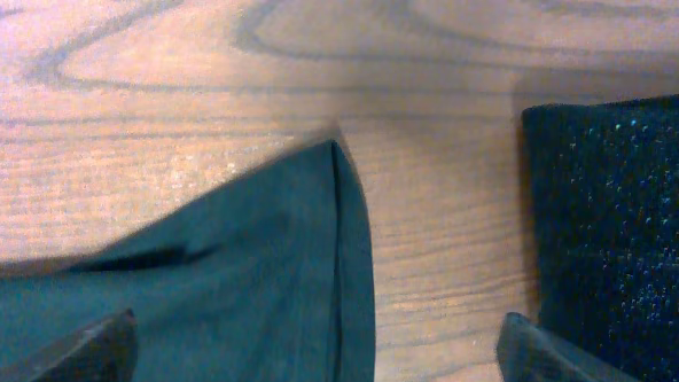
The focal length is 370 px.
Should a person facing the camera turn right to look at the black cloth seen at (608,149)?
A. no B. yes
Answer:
A.
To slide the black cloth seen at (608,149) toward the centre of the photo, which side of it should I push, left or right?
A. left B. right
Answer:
B.
